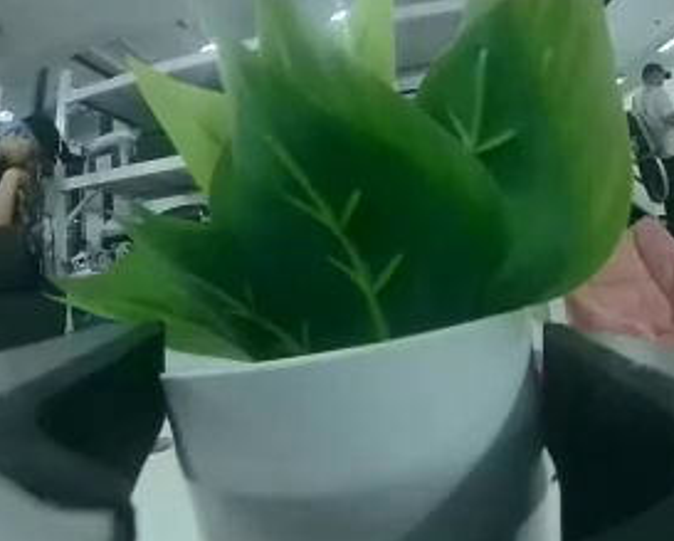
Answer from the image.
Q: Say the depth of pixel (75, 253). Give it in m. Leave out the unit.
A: 1.49
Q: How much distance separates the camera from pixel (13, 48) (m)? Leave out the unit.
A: 2.05
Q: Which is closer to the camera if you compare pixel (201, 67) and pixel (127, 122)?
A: pixel (201, 67)
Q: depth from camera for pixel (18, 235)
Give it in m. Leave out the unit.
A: 0.73
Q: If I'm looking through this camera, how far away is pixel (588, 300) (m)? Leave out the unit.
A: 1.26
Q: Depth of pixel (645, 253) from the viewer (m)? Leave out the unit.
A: 1.40
